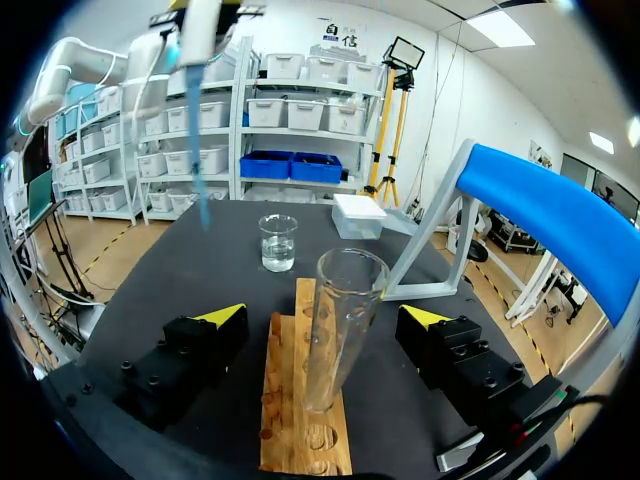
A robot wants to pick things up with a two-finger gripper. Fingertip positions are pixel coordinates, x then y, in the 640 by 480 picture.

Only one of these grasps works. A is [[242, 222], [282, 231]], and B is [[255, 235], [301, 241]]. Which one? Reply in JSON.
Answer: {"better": "B", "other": "finger_hits_object"}

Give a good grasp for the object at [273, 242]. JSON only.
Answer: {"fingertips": [[253, 238], [302, 238]]}

